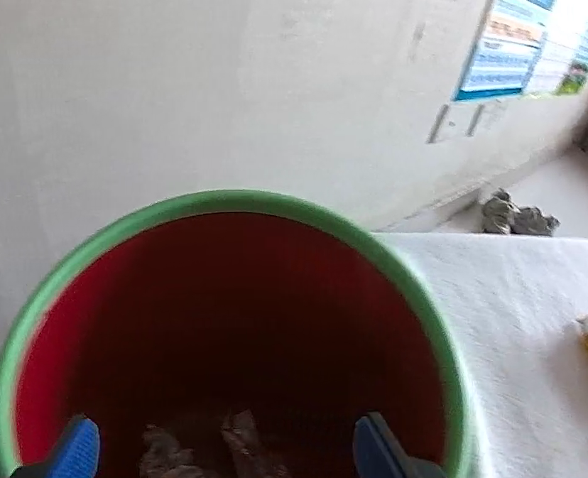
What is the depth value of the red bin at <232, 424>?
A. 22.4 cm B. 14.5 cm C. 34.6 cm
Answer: C. 34.6 cm
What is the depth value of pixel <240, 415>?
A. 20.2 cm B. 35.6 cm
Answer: B. 35.6 cm
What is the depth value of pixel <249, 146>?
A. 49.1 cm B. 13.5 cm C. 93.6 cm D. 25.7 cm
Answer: A. 49.1 cm
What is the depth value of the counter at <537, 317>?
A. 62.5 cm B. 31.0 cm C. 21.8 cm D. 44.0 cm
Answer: B. 31.0 cm
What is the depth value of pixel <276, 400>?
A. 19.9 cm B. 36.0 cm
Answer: B. 36.0 cm
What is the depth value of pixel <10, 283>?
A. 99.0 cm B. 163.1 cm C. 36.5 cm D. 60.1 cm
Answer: C. 36.5 cm
